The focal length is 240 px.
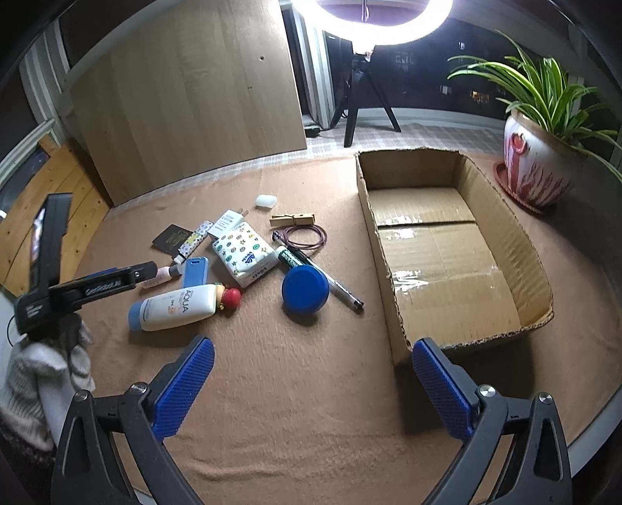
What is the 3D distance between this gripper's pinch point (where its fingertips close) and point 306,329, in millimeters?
107

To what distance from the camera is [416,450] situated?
150mm

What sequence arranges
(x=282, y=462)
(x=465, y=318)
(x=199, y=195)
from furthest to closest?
(x=199, y=195) → (x=465, y=318) → (x=282, y=462)

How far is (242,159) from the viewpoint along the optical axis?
1.467ft

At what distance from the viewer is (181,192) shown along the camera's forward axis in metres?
0.424

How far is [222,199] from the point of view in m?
0.379

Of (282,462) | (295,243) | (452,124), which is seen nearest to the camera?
(282,462)

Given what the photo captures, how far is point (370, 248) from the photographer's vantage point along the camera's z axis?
27.6cm

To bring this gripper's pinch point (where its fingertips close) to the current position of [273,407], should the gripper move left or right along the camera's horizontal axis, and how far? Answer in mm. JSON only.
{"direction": "left", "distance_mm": 36}

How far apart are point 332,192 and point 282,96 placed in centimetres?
22.3

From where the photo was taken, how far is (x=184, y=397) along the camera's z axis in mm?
75

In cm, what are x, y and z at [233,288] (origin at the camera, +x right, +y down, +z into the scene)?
(-8.7, 2.1, 25.6)

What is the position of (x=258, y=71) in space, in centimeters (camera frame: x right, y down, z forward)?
(-9.8, -36.0, 31.7)

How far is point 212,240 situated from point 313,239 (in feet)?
0.494

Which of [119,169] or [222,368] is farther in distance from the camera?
[119,169]

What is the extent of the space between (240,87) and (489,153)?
53.1cm

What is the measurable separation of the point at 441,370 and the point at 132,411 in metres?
0.110

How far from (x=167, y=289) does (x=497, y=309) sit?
1.345 feet

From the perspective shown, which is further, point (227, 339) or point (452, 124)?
point (452, 124)

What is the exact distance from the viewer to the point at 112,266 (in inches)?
13.63

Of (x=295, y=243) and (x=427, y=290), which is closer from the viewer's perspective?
(x=427, y=290)

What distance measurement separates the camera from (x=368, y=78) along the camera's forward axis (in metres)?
0.341

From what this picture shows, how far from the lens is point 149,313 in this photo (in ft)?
0.772

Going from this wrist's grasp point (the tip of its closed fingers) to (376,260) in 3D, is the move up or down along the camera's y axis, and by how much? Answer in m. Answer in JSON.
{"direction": "up", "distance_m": 0.047}

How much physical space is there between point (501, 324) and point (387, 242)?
164 millimetres

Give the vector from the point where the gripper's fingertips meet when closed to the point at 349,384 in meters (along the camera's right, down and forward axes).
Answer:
(0.032, 0.067, 0.068)

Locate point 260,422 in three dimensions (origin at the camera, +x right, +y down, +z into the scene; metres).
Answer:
(-0.048, 0.141, 0.187)
